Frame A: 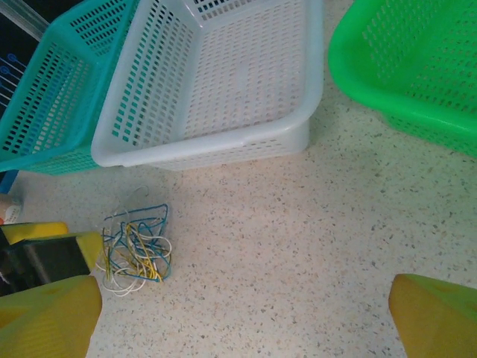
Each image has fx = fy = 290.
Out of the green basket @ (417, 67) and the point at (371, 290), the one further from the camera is the green basket @ (417, 67).
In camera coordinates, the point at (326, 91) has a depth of 344 mm.
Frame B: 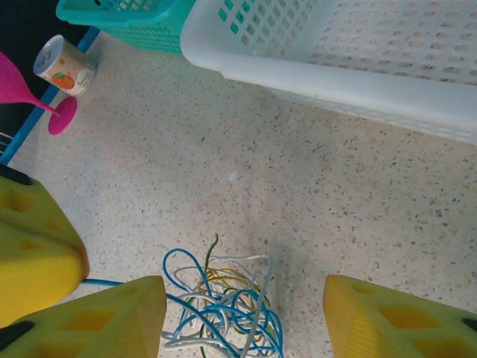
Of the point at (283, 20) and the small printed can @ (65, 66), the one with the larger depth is the small printed can @ (65, 66).
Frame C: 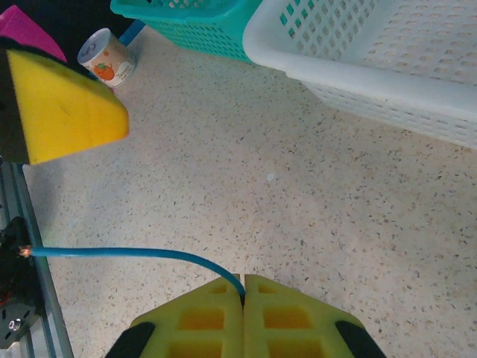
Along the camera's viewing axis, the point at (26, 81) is 137 mm out.
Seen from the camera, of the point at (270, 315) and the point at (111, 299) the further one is the point at (111, 299).
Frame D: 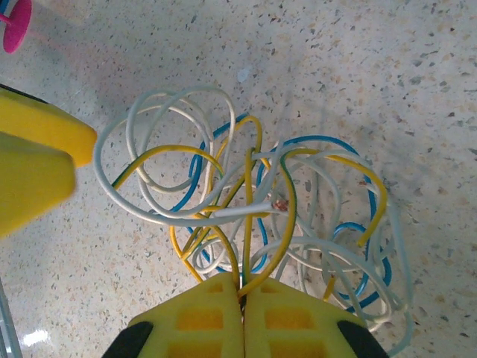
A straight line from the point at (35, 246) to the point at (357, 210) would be 270 mm long.
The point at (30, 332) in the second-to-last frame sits 357 mm from the camera.
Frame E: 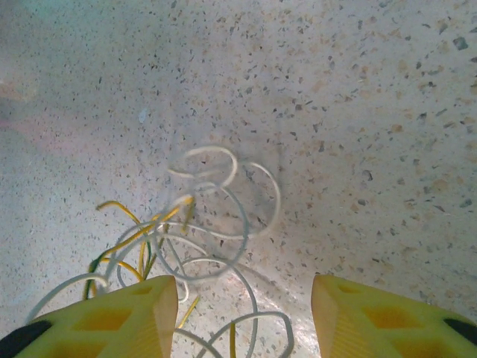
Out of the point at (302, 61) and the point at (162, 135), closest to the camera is the point at (302, 61).
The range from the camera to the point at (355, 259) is 112 mm.
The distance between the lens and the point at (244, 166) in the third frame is 305 mm.
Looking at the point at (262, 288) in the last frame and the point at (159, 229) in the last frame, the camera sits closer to the point at (262, 288) in the last frame.
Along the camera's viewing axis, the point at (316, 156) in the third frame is 271 mm out.
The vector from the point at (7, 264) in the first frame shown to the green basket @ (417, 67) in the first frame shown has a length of 399 mm.
